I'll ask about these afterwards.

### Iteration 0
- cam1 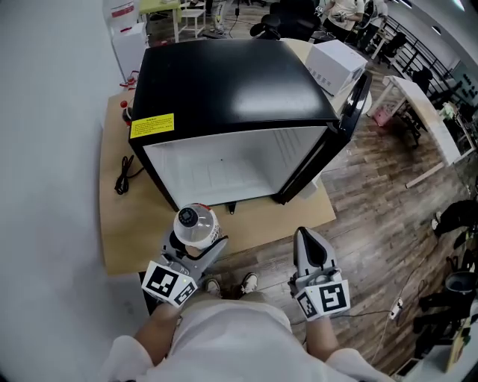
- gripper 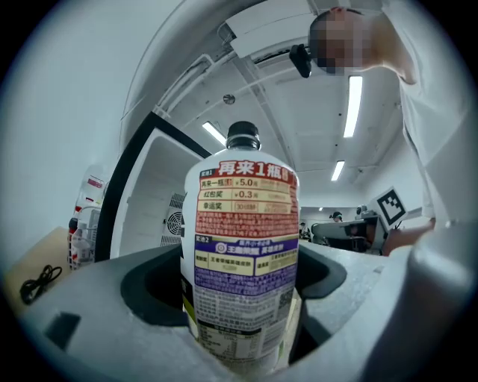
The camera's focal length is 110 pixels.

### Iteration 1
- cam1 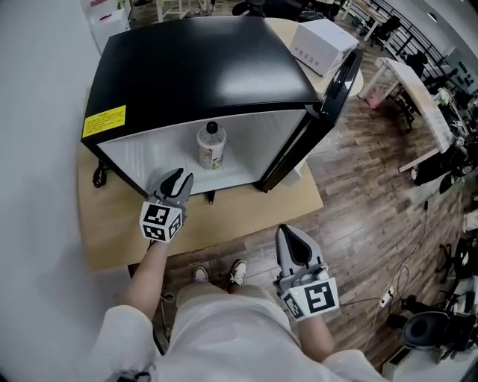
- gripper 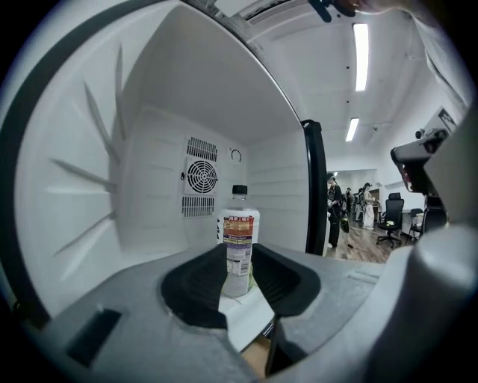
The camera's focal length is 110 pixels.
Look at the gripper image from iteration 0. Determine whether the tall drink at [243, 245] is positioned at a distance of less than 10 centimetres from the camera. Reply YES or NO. YES.
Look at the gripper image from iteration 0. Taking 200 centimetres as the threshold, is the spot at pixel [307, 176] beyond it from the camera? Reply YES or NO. YES.
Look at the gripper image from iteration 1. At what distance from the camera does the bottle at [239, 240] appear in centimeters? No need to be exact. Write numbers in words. Eighteen centimetres.
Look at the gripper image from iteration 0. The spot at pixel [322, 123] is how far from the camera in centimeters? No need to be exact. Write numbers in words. Two hundred eight centimetres.
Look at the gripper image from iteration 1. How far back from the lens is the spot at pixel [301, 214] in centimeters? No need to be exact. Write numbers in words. Twenty-seven centimetres.
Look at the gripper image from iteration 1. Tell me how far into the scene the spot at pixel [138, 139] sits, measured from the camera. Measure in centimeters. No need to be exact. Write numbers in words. Seventeen centimetres.
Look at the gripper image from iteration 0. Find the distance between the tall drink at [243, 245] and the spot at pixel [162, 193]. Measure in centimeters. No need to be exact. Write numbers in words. Thirty-seven centimetres.
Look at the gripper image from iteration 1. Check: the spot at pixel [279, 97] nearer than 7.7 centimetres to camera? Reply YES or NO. NO.
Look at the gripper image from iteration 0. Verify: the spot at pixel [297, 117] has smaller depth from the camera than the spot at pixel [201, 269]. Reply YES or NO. NO.
